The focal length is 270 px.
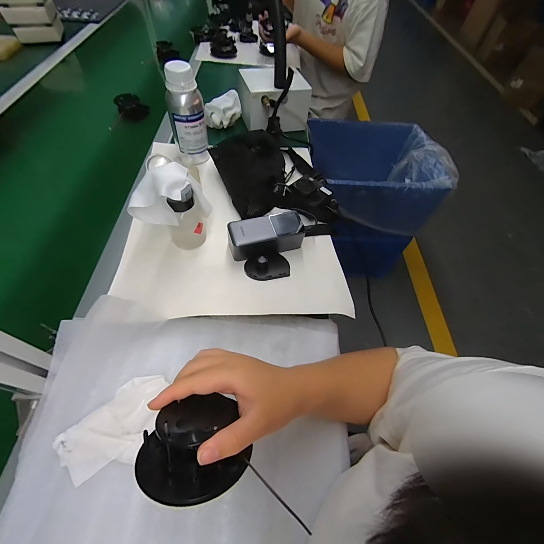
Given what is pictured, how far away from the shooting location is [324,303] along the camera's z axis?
0.420 meters

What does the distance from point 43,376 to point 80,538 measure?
0.540 feet

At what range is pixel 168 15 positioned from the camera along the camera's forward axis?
189.3 cm

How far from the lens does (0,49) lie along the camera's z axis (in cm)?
87.0

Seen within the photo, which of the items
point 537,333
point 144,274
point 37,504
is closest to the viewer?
point 37,504

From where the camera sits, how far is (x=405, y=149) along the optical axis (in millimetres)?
1181

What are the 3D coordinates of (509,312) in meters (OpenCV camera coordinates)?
(1.191, 0.202, 1.342)

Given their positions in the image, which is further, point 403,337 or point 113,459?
point 403,337

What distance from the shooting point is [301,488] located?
0.993ft

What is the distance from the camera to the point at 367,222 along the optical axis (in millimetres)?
1006

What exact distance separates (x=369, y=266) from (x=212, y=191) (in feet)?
2.629

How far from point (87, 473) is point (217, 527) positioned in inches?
5.94

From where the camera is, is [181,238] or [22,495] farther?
[181,238]

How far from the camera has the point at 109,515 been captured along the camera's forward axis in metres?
0.272

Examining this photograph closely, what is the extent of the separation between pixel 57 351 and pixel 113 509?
0.179m

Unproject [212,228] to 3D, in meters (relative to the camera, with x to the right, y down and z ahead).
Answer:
(-0.114, -0.084, 0.513)

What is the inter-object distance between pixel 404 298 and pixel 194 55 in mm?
1300

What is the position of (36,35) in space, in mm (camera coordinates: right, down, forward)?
(-808, -814, 919)

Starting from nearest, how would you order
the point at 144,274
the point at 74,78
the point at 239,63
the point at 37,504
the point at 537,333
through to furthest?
the point at 37,504
the point at 144,274
the point at 239,63
the point at 74,78
the point at 537,333

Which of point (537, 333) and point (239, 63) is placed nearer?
point (239, 63)

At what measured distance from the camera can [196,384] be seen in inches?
9.47

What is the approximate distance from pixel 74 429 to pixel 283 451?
0.241 meters

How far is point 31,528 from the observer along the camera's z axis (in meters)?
0.266
